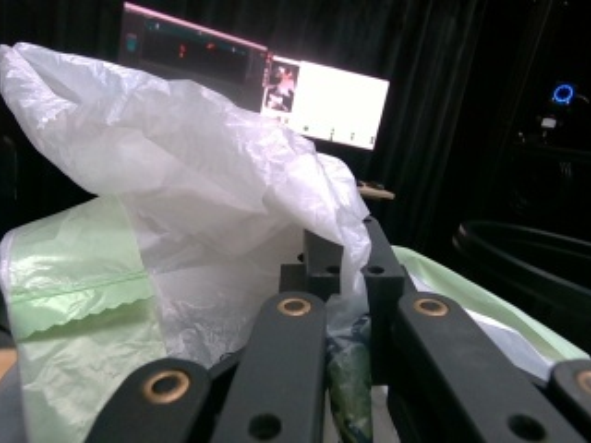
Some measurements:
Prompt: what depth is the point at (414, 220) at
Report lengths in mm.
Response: 2622 millimetres

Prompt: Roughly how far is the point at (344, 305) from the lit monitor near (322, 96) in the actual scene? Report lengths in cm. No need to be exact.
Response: 190 centimetres

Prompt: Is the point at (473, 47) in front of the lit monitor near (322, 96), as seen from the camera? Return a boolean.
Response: True

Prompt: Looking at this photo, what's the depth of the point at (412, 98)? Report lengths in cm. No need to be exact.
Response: 238 centimetres

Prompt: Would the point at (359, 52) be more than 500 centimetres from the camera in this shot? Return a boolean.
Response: False

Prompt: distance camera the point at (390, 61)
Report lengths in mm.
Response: 2266 millimetres

